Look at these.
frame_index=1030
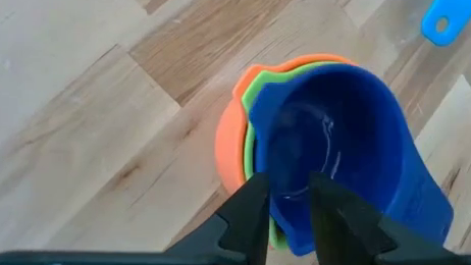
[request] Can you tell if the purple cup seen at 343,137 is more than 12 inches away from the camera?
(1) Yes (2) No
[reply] (2) No
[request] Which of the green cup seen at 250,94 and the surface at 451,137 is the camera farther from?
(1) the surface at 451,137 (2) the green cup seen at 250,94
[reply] (1) the surface at 451,137
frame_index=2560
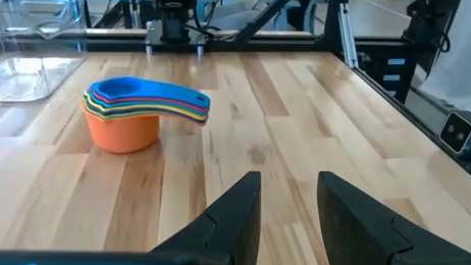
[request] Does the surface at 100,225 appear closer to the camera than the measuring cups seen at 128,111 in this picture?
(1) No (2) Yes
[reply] (2) Yes
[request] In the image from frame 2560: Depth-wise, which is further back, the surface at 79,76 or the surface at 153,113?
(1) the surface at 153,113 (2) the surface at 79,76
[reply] (2) the surface at 79,76
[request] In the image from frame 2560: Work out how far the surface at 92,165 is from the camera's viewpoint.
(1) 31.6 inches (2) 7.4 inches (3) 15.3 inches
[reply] (3) 15.3 inches
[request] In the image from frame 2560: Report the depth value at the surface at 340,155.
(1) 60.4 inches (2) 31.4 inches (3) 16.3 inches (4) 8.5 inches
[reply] (3) 16.3 inches
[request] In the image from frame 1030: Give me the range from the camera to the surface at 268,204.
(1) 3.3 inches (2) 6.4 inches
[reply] (1) 3.3 inches
